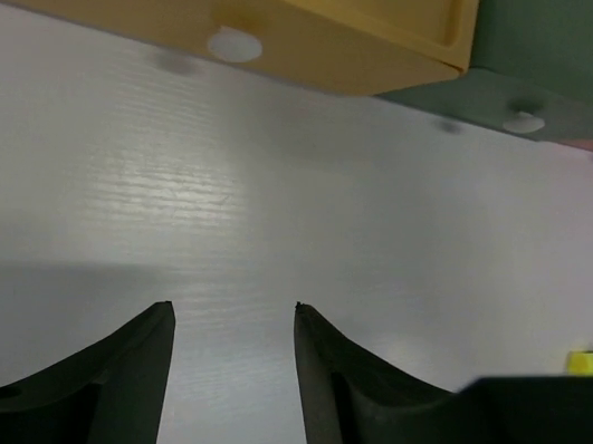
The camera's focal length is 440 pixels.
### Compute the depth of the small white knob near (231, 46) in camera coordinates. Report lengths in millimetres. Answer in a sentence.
From the viewpoint of this photo, the small white knob near (231, 46) is 170 mm away.

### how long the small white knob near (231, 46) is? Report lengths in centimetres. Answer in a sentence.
The span of the small white knob near (231, 46) along its longest direction is 2.1 cm.

